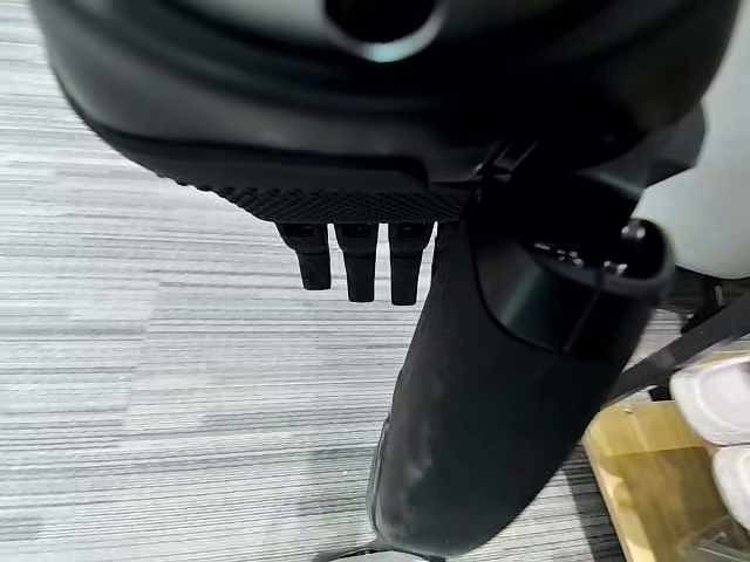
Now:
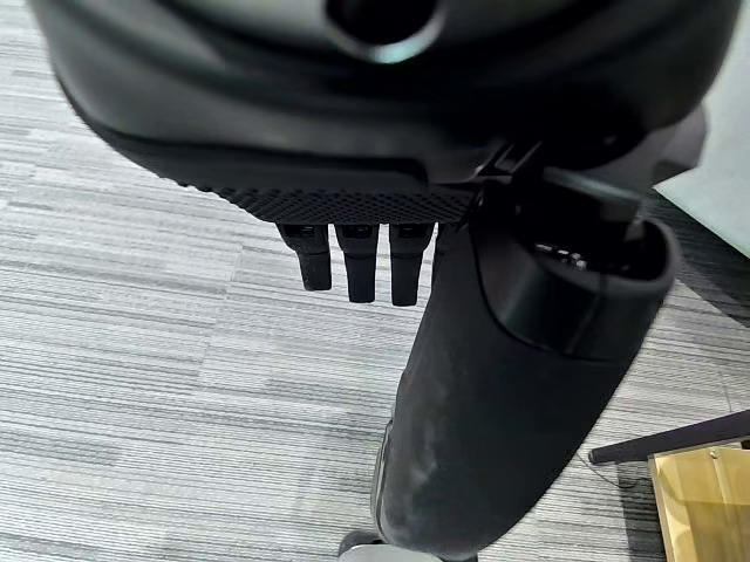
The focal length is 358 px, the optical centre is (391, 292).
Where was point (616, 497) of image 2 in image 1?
hidden
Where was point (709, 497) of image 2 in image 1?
[632, 448]
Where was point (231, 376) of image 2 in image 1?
[162, 419]
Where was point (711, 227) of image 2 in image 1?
hidden
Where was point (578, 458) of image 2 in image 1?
hidden
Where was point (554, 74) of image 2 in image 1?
on the gripper
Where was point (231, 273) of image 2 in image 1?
[149, 312]
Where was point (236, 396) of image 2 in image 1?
[170, 440]
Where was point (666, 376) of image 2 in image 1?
hidden
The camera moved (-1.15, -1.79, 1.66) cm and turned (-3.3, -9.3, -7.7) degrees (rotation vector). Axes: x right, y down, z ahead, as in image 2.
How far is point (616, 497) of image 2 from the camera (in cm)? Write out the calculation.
Match in image 1: hidden, so can't triangulate
Depth by eye ≈ 52.1 cm
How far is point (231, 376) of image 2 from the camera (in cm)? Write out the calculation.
Match in image 1: (162, 419)
Lens distortion: small
With the camera's turn undone = (162, 419) rotated by (3.3, 9.3, 7.7) degrees = (228, 362)
Parallax in y = 362 - 376 = -14 px
Pixels from centre = 362 - 292 = 70 px
Depth = (focal length × move down - pixels from centre × move ahead) / parallax = (358 × (-1.79) - 70 × 1.66) / (-14) = (-640.82 - 116.2) / (-14) = -757.02 / (-14) = 54.1 cm
